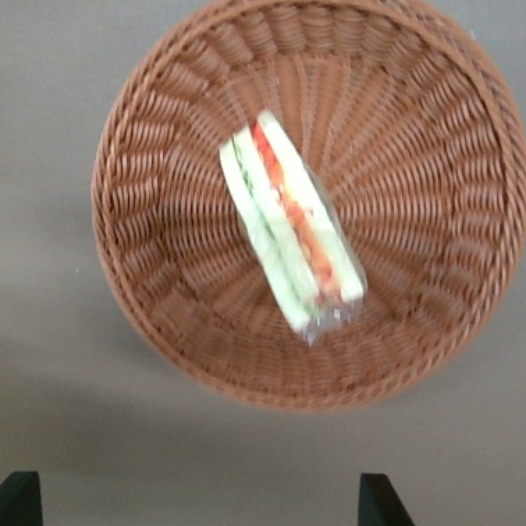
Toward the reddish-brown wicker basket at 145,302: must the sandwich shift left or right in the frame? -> left
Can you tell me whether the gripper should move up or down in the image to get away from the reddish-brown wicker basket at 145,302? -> down
